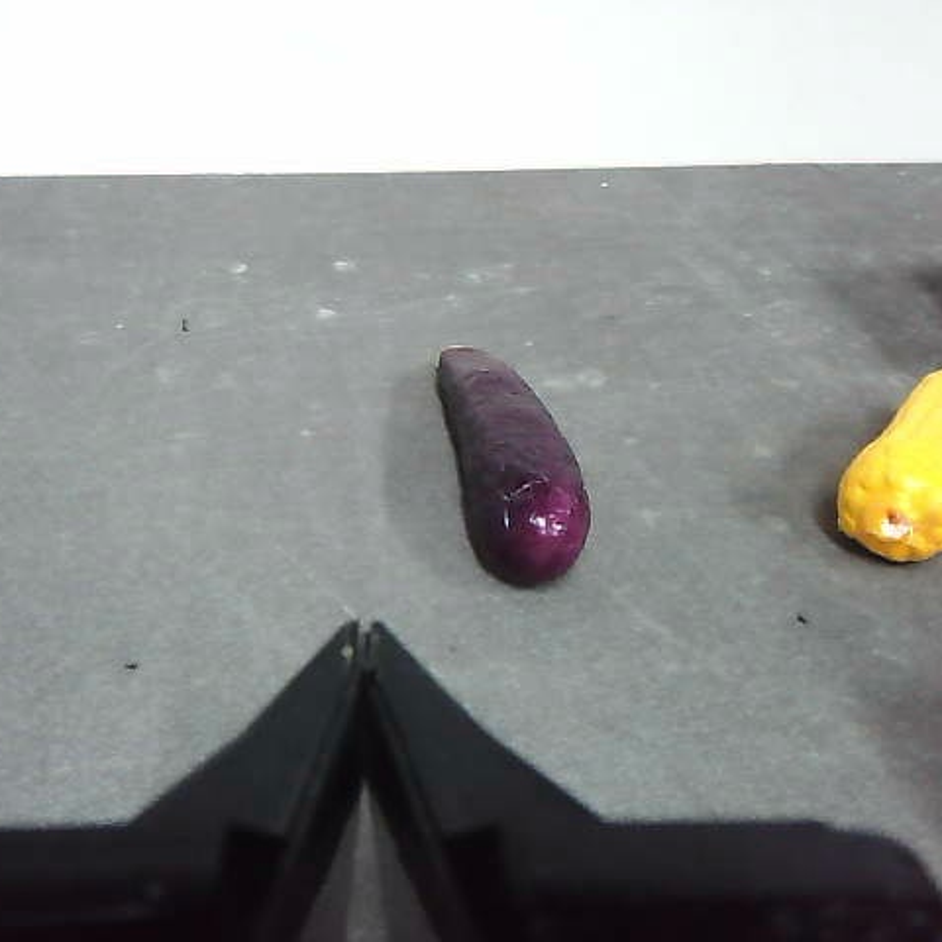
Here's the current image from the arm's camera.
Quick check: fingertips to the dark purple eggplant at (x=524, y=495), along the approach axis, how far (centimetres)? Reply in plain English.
The fingertips would draw even with the dark purple eggplant at (x=524, y=495) after a forward move of 16.2cm.
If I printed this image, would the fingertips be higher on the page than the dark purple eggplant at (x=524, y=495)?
No.
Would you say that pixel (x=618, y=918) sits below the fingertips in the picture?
Yes.
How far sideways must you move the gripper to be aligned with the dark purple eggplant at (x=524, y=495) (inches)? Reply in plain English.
The sideways correction needed to align the end effector with the dark purple eggplant at (x=524, y=495) is 2.1in right.
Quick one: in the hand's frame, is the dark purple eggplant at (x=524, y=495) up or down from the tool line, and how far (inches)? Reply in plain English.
In the tool frame, the vertical correction needed to align with the dark purple eggplant at (x=524, y=495) is 1.6in down.
